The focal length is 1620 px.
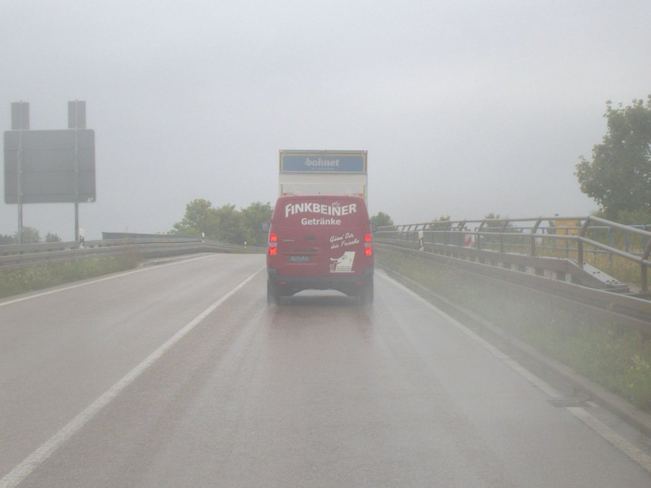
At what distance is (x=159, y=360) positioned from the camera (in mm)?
16494

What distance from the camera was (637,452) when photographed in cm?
1057

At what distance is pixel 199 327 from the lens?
844 inches

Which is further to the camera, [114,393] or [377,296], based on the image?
[377,296]

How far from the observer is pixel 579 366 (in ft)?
51.1

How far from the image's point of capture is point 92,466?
9.77 m

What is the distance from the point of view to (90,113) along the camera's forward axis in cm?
5317

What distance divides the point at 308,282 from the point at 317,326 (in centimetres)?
512

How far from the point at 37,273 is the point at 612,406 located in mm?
23344

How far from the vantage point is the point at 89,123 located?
175 ft

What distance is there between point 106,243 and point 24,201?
5.39m

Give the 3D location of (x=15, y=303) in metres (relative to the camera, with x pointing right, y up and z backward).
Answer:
(-5.14, -0.99, -26.86)

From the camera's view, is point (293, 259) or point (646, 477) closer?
point (646, 477)

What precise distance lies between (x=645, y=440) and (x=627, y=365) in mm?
2915

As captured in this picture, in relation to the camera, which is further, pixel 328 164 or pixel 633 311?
pixel 328 164

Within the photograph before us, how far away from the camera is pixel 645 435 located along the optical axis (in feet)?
36.6

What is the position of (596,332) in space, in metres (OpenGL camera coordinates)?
(2.85, -0.93, -17.05)

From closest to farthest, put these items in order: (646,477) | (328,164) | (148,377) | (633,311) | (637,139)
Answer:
(646,477), (148,377), (633,311), (328,164), (637,139)

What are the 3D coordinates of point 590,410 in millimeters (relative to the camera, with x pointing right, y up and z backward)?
(2070, -1297, -12682)

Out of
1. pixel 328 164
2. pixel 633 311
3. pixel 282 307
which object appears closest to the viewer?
pixel 633 311

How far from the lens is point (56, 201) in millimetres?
53290

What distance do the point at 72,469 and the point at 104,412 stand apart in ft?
9.48

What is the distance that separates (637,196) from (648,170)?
137 centimetres
